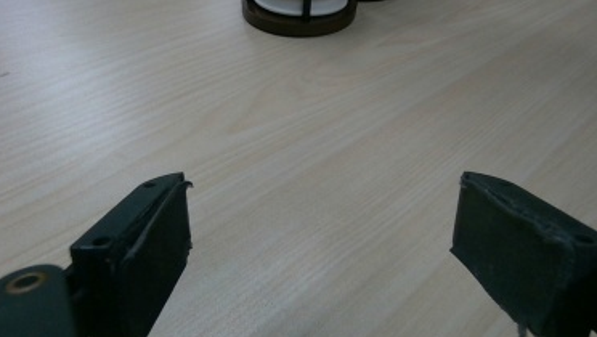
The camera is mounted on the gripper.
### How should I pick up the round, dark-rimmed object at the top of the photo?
Gently, keeping it upright

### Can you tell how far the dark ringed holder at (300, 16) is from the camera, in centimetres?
28.4 centimeters.

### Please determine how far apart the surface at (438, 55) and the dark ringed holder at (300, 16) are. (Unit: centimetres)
11.7 centimeters.

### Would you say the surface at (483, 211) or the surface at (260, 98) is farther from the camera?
The surface at (260, 98).

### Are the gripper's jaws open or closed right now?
The gripper is open, with a wide gap between its two jaws.

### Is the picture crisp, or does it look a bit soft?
A bit soft and grainy

